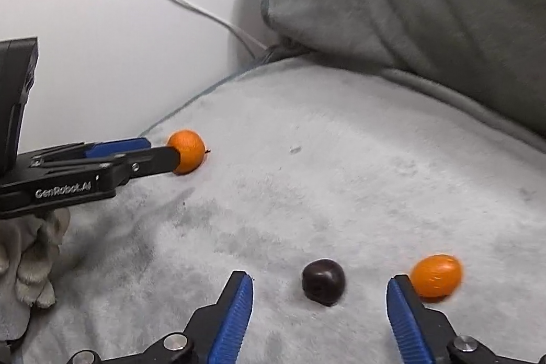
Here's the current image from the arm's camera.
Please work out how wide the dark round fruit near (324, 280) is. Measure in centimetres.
I'd say 2.3 centimeters.

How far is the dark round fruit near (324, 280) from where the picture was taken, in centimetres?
Roughly 16.5 centimeters.

